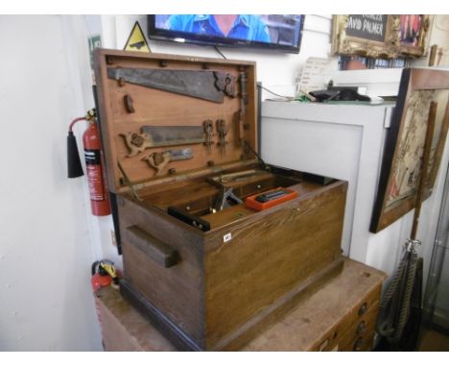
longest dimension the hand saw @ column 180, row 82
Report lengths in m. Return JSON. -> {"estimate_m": 0.64}
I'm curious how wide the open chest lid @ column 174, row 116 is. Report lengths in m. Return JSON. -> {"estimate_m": 0.77}
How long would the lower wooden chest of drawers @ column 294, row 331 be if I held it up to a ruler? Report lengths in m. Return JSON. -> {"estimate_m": 1.30}
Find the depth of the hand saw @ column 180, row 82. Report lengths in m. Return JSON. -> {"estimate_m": 2.17}
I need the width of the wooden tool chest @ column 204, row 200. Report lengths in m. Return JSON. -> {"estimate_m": 1.05}
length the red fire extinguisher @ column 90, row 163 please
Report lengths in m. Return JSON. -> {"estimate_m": 0.50}
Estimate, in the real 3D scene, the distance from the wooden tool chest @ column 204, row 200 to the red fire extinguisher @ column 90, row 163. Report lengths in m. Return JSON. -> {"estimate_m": 0.59}
